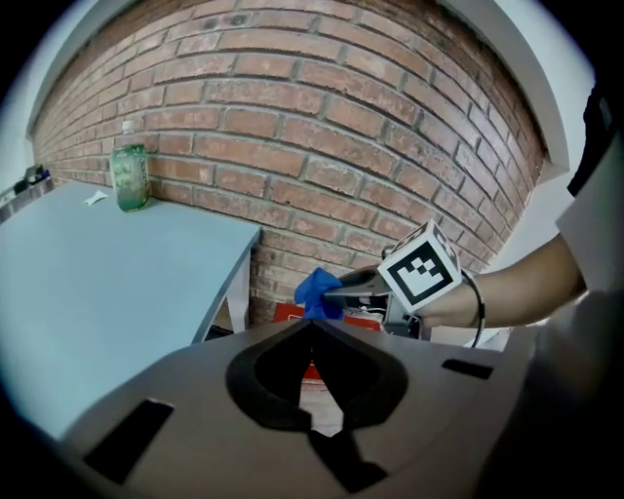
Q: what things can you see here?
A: there's a table with a bottle on it, a brick wall, a person's arm, a gripper with a marker cube, a crumpled blue item and something red below it.
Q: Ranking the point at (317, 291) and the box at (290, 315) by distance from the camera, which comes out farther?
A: The box.
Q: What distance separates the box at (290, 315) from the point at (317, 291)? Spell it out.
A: Twenty-one centimetres.
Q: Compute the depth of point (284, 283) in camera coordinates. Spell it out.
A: Forty-four centimetres.
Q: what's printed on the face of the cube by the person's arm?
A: a black and white square marker
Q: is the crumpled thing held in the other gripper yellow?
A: no, it's blue
